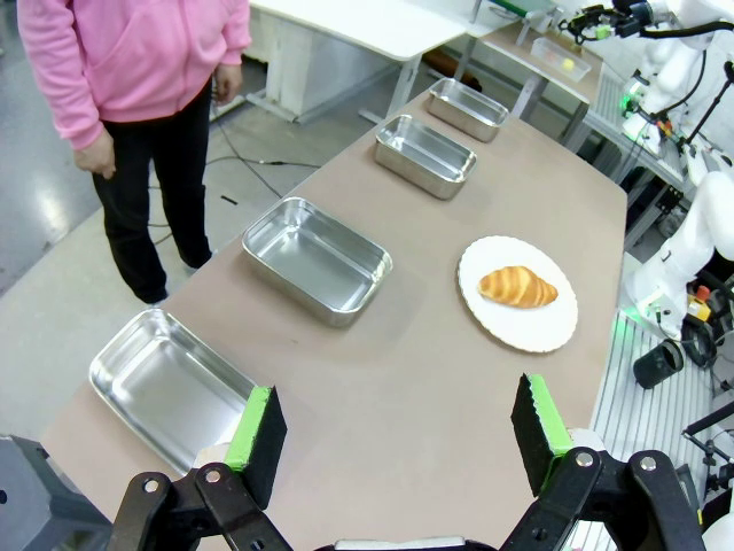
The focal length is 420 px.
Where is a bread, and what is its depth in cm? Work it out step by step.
Location: (517, 286)
Opposite edges: (518, 265), (518, 307)
Span in pixels = 307 - 265 = 42 px
Physical span ≈ 6.6 cm
Distance from the camera = focal length · physical span / span in pixels = 420 · 6.6 / 42 = 66.0 cm
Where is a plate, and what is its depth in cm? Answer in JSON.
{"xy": [530, 335], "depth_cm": 60.2}
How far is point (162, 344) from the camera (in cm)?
46.7
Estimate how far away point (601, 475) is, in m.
0.09
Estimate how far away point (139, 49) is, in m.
0.58
